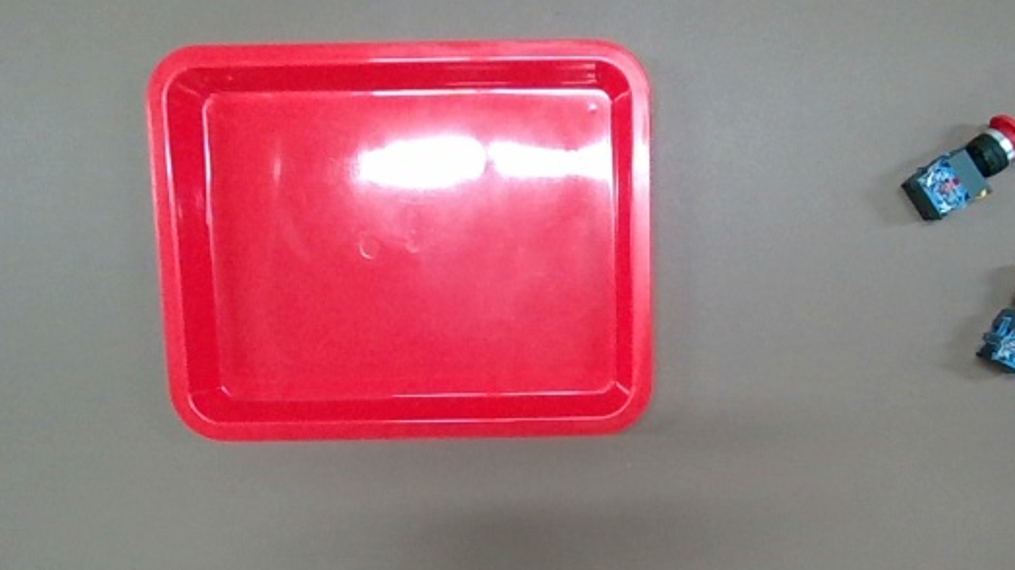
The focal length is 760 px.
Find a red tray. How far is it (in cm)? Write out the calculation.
Pixel: (397, 234)
Opposite edges: (158, 244), (650, 237)
Size in pixels = √((650 − 158)² + (244 − 237)²) = 492 px
True size ≈ 33.0 cm
Distance from the camera = focal length × true size / size in pixels = 760 × 33.0 / 492 = 51.0 cm
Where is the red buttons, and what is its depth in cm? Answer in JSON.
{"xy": [965, 174], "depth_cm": 50.8}
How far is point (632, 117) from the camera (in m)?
0.50
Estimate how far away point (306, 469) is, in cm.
54.9
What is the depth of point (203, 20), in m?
0.51
